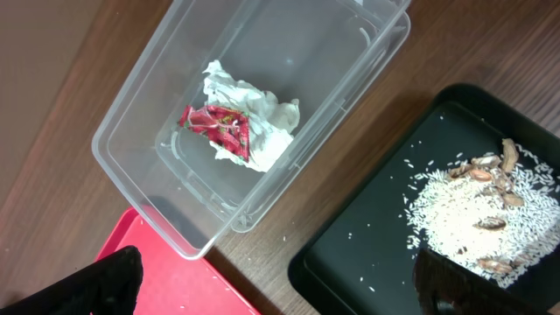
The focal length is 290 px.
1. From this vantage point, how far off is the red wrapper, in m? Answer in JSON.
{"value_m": 0.330}
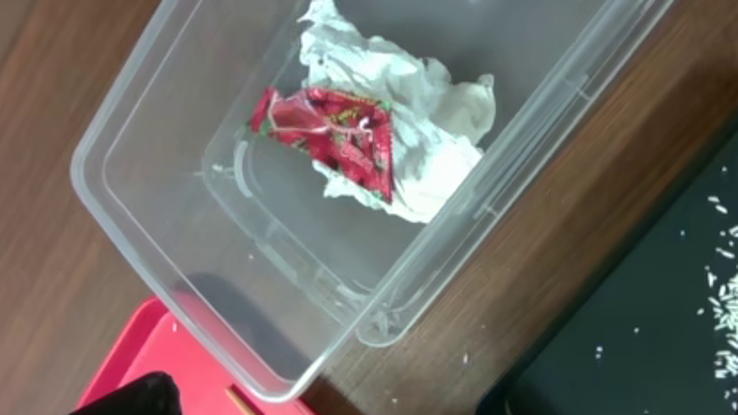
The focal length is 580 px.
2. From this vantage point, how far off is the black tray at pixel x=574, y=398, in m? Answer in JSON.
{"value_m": 0.331}
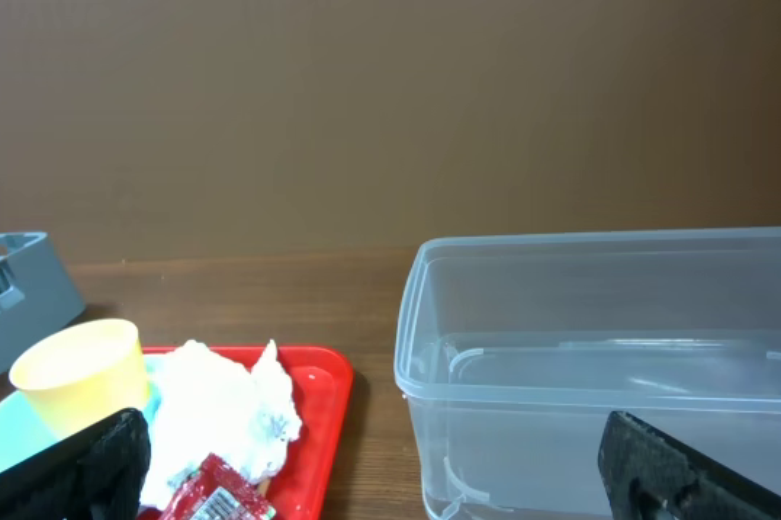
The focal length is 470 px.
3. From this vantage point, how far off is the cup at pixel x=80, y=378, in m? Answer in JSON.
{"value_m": 0.286}
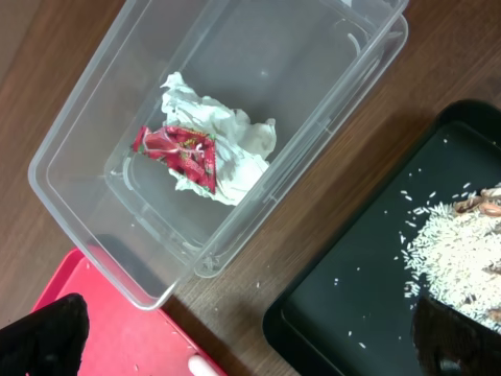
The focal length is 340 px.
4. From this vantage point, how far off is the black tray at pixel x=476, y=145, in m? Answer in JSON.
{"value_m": 0.286}
